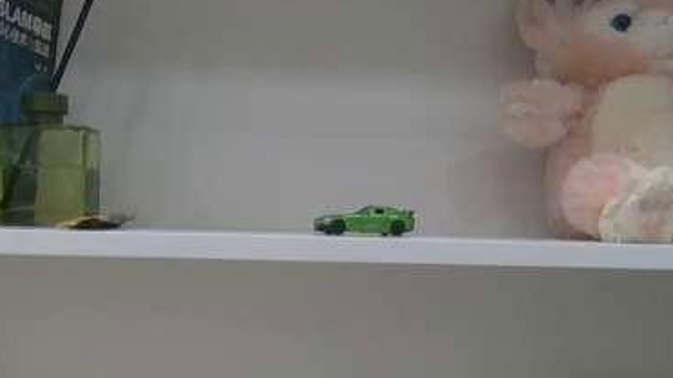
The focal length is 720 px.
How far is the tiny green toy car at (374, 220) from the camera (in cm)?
58.6
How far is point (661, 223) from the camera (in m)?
0.558
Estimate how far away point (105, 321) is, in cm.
76.2
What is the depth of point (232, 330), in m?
0.765
